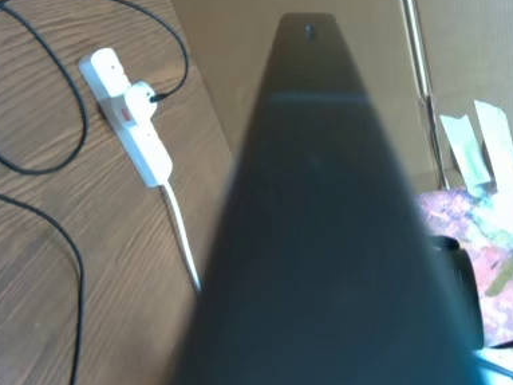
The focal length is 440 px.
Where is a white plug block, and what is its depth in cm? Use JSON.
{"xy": [125, 97], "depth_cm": 56.7}
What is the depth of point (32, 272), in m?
0.438
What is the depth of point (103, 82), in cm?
57.5
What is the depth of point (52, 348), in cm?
44.2
